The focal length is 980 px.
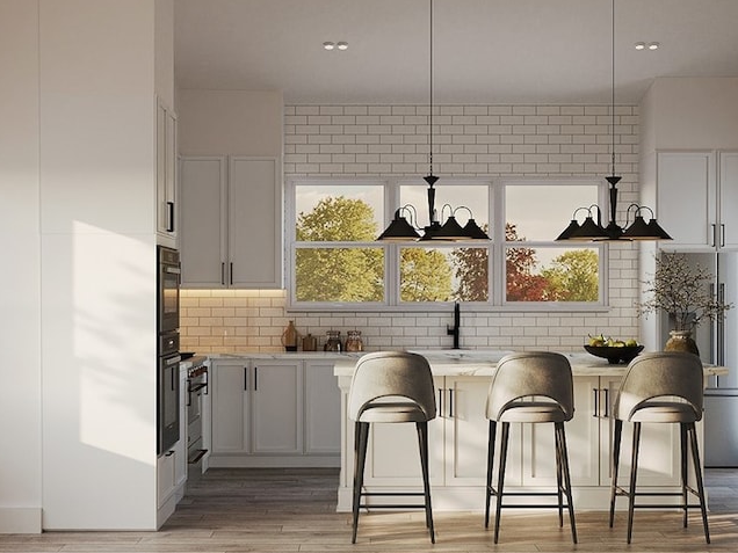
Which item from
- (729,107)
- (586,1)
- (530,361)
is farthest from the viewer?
(729,107)

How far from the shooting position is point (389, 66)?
7.85 meters

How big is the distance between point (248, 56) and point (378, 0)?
1332 millimetres

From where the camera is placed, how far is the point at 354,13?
22.8ft

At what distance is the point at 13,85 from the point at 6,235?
85 centimetres

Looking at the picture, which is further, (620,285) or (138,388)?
(620,285)

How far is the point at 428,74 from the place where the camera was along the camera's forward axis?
26.2 ft

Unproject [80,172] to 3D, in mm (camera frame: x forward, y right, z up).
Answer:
(5544, -1629, 589)

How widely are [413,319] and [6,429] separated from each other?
157 inches

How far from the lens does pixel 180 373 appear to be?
20.5 feet

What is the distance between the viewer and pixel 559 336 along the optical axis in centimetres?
866

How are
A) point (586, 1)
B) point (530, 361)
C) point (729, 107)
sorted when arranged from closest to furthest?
1. point (530, 361)
2. point (586, 1)
3. point (729, 107)

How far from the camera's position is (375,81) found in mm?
8159

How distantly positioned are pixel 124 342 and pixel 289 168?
337 centimetres

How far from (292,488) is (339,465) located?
107 cm

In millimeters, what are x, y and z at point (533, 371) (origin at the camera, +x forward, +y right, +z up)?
(5424, 905, -525)

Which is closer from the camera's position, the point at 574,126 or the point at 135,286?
the point at 135,286

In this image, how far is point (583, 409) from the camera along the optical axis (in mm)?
6157

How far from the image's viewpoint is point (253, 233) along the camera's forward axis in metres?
8.20

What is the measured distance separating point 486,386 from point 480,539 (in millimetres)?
1084

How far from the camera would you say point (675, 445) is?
6179mm

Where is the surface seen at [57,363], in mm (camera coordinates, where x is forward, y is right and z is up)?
(5514, -1757, -491)

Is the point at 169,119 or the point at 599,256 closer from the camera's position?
the point at 169,119
